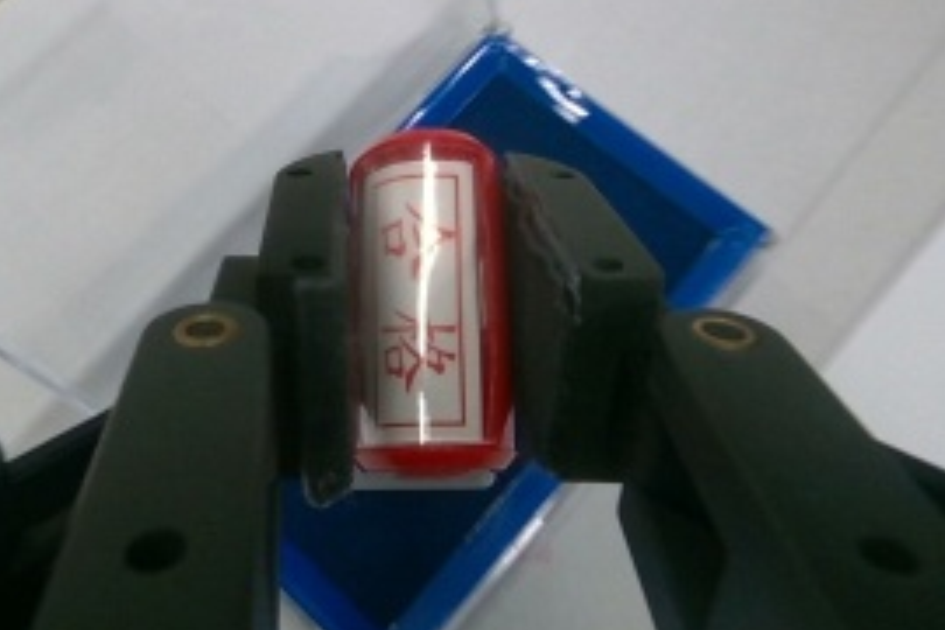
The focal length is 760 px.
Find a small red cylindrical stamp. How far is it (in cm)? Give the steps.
Position in the image: (428, 351)
Opposite edges: (425, 130), (436, 473)
Apparent size = sqrt((436 - 425)^2 + (473 - 130)^2) = 343 px
Physical size ≈ 4.7 cm
Depth = focal length * physical size / apparent size = 760 * 4.7 / 343 = 10.4 cm
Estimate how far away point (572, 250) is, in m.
0.09
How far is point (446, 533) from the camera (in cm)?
15.9
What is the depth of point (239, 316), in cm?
8.2
